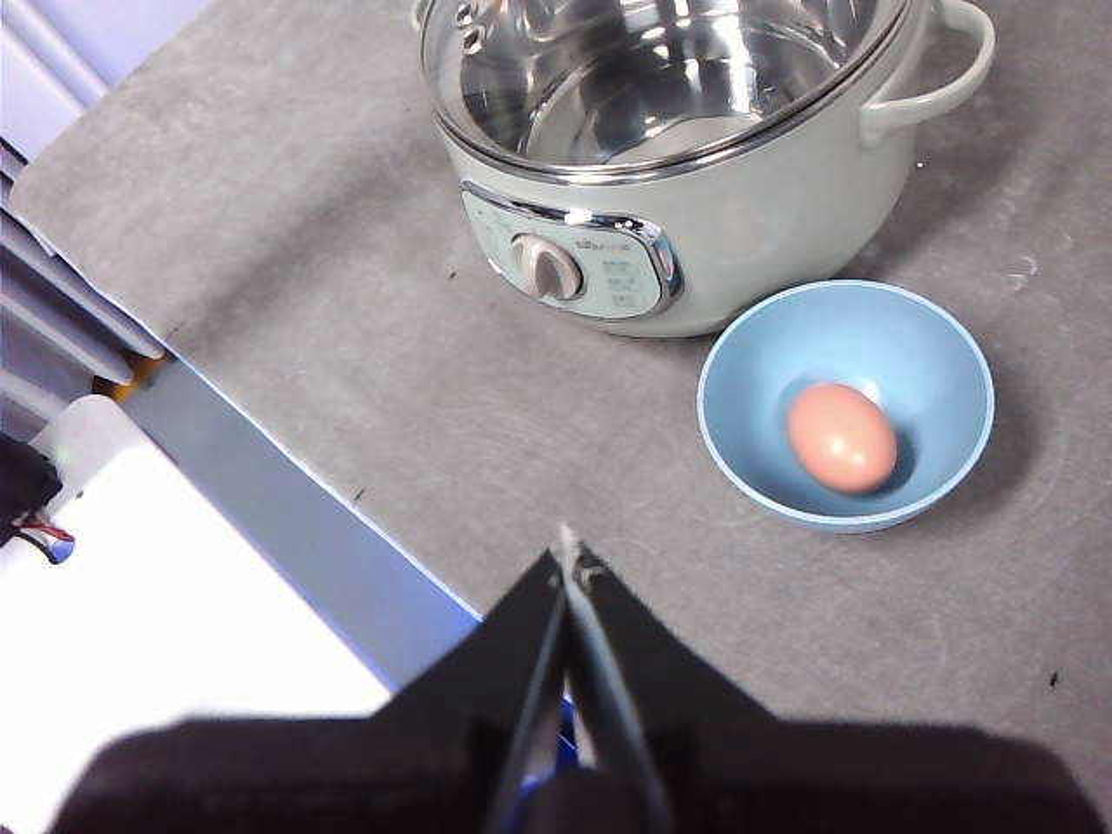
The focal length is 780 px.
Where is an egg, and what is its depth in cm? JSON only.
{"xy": [843, 438], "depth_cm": 34.7}
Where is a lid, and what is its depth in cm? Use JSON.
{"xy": [549, 86], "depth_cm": 45.0}
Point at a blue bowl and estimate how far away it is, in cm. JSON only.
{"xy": [871, 337], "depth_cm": 37.1}
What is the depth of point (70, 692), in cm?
44.7
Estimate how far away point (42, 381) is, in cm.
152.3
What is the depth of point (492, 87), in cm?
40.9
